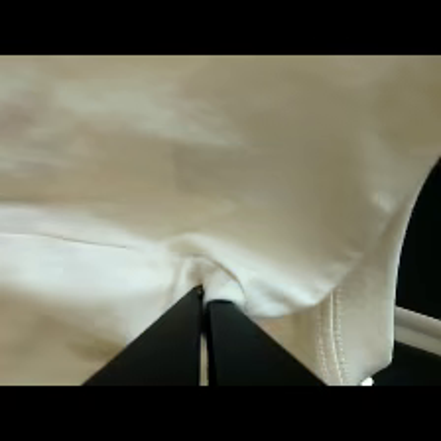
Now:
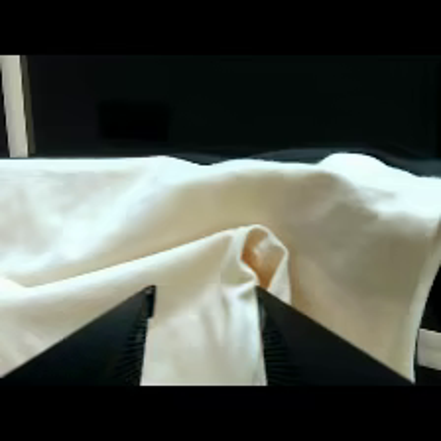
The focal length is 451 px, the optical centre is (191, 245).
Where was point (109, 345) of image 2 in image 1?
on the gripper
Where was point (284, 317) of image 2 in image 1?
on the gripper
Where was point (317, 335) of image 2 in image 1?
on the gripper
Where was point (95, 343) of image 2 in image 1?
on the gripper
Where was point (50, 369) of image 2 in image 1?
on the gripper
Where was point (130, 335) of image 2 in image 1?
on the gripper
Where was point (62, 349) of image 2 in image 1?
on the gripper
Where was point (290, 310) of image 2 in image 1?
on the gripper
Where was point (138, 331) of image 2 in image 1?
on the gripper
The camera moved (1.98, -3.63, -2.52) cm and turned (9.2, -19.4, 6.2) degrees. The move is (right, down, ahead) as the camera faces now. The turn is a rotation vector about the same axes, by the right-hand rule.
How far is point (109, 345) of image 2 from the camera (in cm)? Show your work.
Same point in image 1: it moves with the camera, so can't triangulate
Depth by eye ≈ 11.9 cm
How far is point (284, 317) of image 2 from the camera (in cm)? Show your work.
Same point in image 1: it moves with the camera, so can't triangulate
Depth by eye ≈ 13.4 cm
